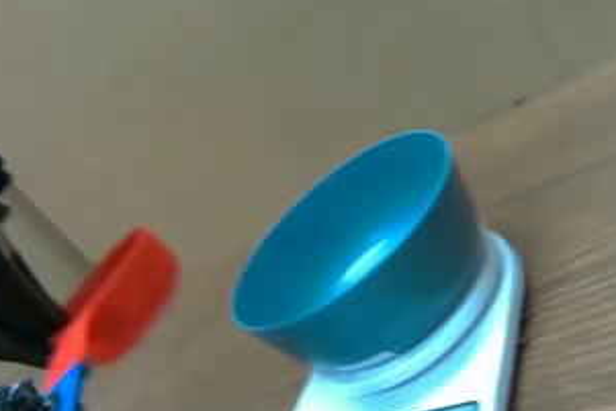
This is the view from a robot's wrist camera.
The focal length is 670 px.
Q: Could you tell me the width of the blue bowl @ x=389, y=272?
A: 13.5 cm
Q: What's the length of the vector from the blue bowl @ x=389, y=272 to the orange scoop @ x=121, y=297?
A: 13.2 cm
